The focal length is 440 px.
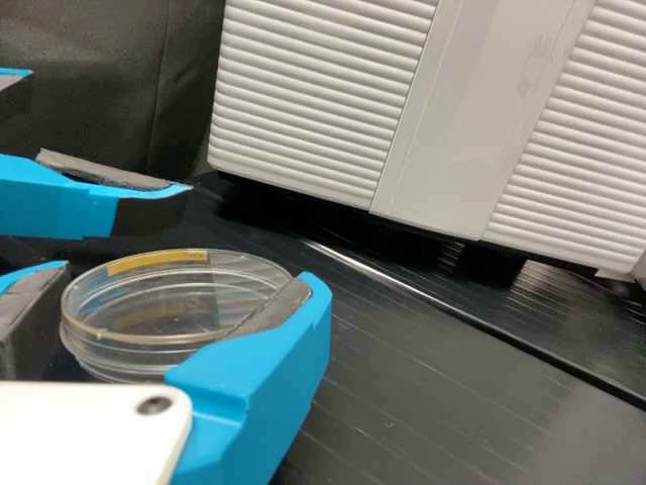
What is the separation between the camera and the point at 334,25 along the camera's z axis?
25.9cm

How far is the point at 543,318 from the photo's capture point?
0.320 m

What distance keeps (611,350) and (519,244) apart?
95 millimetres

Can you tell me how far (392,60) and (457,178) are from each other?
87 mm

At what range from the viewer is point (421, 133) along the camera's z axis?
0.281 m

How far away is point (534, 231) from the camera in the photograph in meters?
0.309

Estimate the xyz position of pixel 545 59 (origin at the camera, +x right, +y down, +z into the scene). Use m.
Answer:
(0.128, -0.106, 0.257)

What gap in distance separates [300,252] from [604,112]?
21.2 centimetres

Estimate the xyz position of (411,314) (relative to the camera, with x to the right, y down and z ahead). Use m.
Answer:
(0.057, 0.047, 0.284)

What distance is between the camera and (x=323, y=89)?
27.6cm

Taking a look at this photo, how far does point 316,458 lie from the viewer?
0.593 ft

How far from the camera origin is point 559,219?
0.998ft

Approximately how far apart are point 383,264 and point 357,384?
4.93 inches

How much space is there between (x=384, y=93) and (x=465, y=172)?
75 millimetres

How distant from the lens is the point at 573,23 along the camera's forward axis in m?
0.248

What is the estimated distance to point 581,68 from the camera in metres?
0.259

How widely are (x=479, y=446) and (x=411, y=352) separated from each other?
0.198 feet

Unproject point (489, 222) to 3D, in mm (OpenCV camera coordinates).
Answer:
(115, -13, 307)
